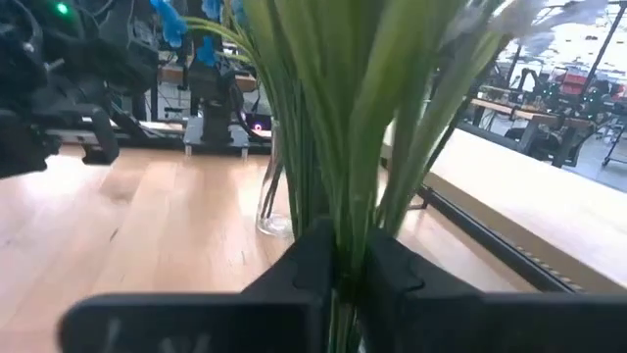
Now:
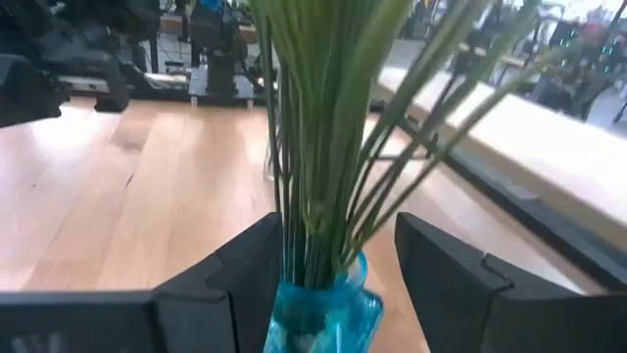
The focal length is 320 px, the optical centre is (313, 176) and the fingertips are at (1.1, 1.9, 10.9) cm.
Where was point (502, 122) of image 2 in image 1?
[490, 170]
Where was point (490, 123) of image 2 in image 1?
[479, 171]
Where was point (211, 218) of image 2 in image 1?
[199, 273]
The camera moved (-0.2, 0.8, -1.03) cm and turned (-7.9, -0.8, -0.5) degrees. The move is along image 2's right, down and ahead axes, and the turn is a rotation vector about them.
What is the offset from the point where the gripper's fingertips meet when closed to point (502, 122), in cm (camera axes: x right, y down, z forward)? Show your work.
Same point in image 1: (490, 170)
Lens distortion: small
Without the rotation = (490, 170) rotated by (7.9, 0.8, 0.5) degrees = (498, 127)
Shift in y = 127 - 122 = 5 px, too small to triangulate
Estimated depth ≈ 27.6 cm
Right of the camera = (x - centre x) · depth / focal length = (502 - 313) · 27.6 / 320 = 16.3 cm
Down from the camera = (y - centre y) · depth / focal length = (122 - 176) · 27.6 / 320 = -4.7 cm
Offset = (right, down, depth) - fingertips = (16.3, -4.7, 27.6) - (1.1, 1.9, 10.9) = (15.2, -6.6, 16.7) cm
Between the fingers? no
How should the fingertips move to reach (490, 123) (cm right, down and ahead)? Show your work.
Same point in image 1: (479, 171)
Lens distortion: small
Without the rotation = (479, 171) rotated by (7.9, 0.8, 0.5) degrees = (487, 128)
Shift in y = 128 - 123 = 5 px, too small to triangulate
Estimated depth ≈ 27.1 cm
Right of the camera = (x - centre x) · depth / focal length = (490 - 313) · 27.1 / 320 = 15.0 cm
Down from the camera = (y - centre y) · depth / focal length = (123 - 176) · 27.1 / 320 = -4.5 cm
Offset = (right, down, depth) - fingertips = (15.0, -4.5, 27.1) - (1.1, 1.9, 10.9) = (13.9, -6.4, 16.2) cm
Between the fingers? no
